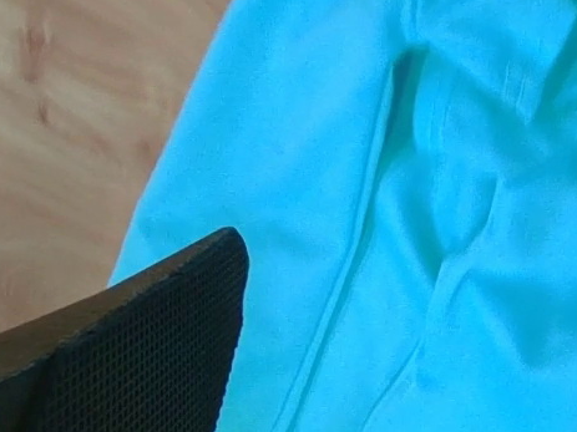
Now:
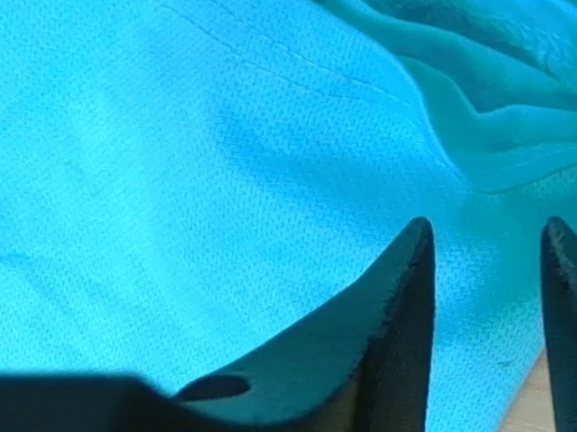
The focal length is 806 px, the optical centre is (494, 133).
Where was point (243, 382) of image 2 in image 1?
on the gripper
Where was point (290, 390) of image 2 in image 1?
on the gripper
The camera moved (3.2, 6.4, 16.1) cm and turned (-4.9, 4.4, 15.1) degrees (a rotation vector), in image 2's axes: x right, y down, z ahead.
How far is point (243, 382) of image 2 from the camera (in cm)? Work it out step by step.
In image 1: it moves with the camera, so can't triangulate
Estimated depth ≈ 7.3 cm
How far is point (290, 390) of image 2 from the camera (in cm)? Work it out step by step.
In image 1: it moves with the camera, so can't triangulate
Estimated depth ≈ 7.0 cm
